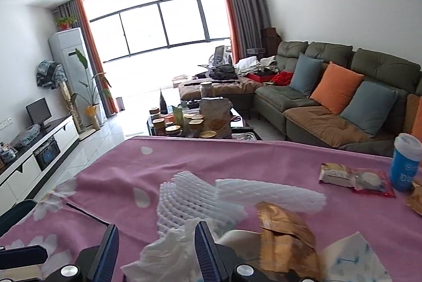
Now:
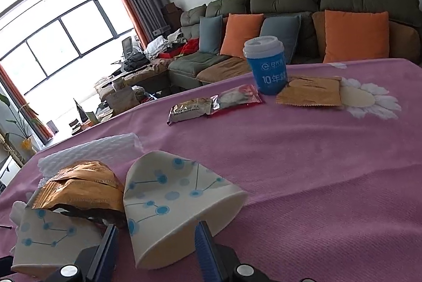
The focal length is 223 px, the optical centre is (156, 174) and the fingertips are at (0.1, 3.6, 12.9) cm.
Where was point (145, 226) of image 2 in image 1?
out of view
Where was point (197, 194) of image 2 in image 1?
out of view
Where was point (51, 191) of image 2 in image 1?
[272, 245]
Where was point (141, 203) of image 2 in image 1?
out of view
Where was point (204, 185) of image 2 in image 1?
[377, 274]
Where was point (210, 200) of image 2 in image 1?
out of view
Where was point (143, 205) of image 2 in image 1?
out of view
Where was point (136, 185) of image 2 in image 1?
[342, 261]
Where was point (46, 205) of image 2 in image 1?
[279, 268]
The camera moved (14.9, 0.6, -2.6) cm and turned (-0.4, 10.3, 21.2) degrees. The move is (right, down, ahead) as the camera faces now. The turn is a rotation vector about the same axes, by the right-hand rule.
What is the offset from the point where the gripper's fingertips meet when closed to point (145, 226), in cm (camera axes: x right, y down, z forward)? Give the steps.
Same point in image 1: out of view, so can't triangulate
Estimated depth ~ 13.9 cm
Right of the camera = (x - centre x) * depth / focal length = (145 - 156) * 13.9 / 223 = -0.7 cm
Down from the camera = (y - centre y) * depth / focal length = (226 - 174) * 13.9 / 223 = 3.2 cm
Offset = (right, down, depth) - fingertips = (-0.7, 3.2, 13.9) - (0.1, 3.6, 12.9) = (-0.8, -0.4, 1.0) cm
Between the fingers? maybe
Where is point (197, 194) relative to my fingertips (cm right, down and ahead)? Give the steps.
Same point in image 1: out of view, so can't triangulate
Estimated depth ~ 14.4 cm
Right of the camera = (x - centre x) * depth / focal length = (197 - 156) * 14.4 / 223 = 2.6 cm
Down from the camera = (y - centre y) * depth / focal length = (194 - 174) * 14.4 / 223 = 1.3 cm
Offset = (right, down, depth) - fingertips = (2.6, 1.3, 14.4) - (0.1, 3.6, 12.9) = (2.5, -2.3, 1.5) cm
Between the fingers? no
